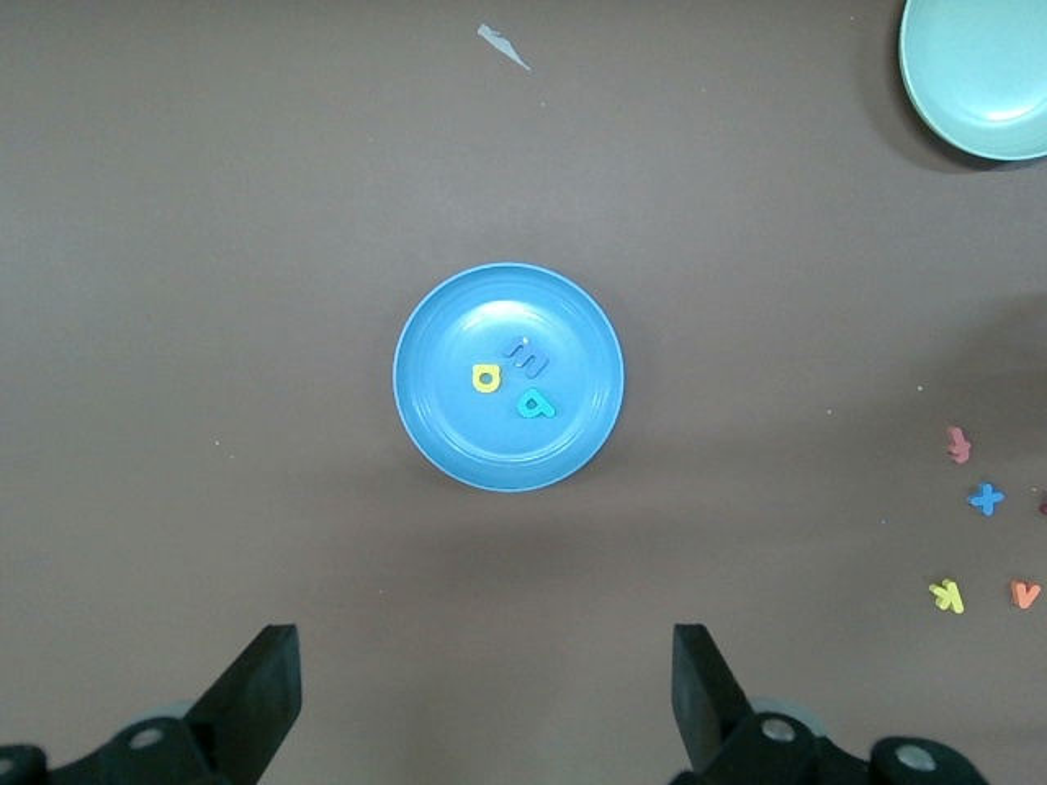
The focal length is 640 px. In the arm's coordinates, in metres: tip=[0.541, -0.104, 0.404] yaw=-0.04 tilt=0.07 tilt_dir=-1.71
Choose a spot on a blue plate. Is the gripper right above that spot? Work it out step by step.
Blue plate: at (507, 367)
Going straight down, the gripper lands at: (520, 398)
Error right in the image ≈ -0.010 m
Error up in the image ≈ 0.028 m
Image right, in the arm's axes = (cos(yaw), sin(yaw)) = (cos(-0.04), sin(-0.04)) = (0.999, -0.040)
Image up, in the arm's axes = (-sin(yaw), cos(yaw)) = (0.040, 0.999)
Move = error right × image right + error up × image up = -0.010 × (0.999, -0.040) + 0.028 × (0.040, 0.999) = (-0.009, 0.028) m
New position = tip + move = (0.541, -0.104) + (-0.009, 0.028) = (0.532, -0.076) m
Length of the move = √((-0.009)² + 0.028²) = 0.029 m
Lined up (within 0.02 m)? 0.029 ≥ 0.02, so no
